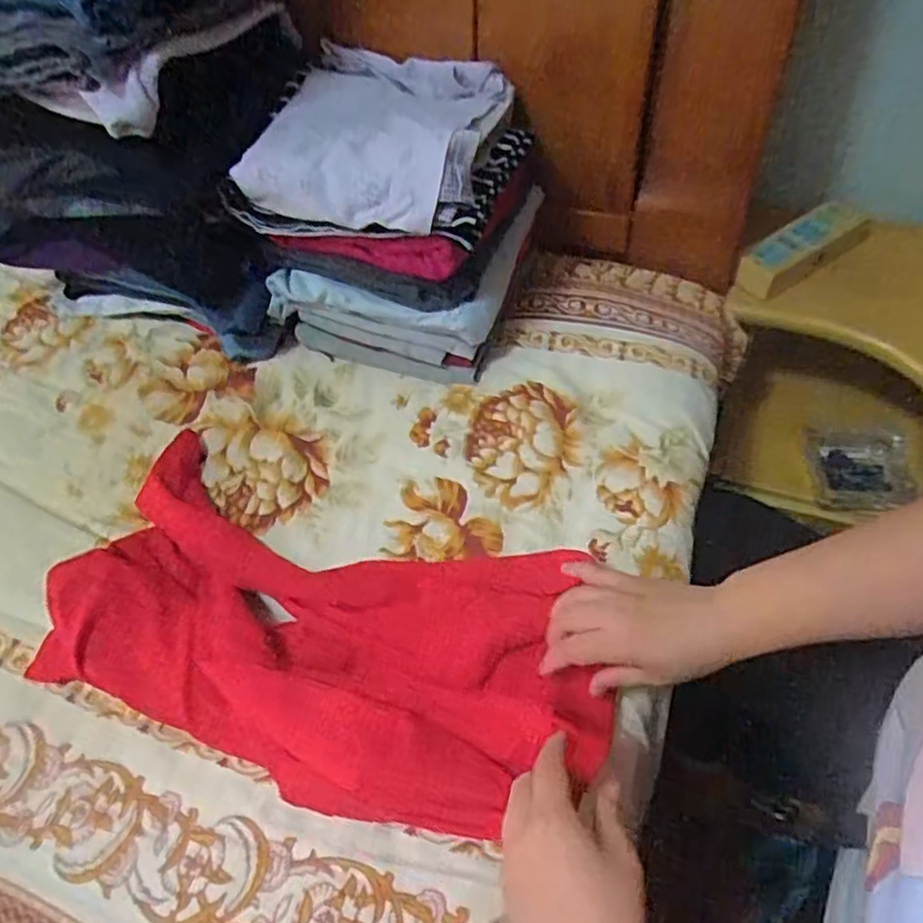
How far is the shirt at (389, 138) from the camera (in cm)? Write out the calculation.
Edge pixels: (230, 178), (512, 87)
Real size ≈ 27.9 cm
Size in the image = √((512 − 230)² + (178 − 87)²) = 296 px
Focal length ≈ 670 px
Depth = focal length × real size ÷ size in the image = 670 × 27.9 ÷ 296 = 63.2 cm
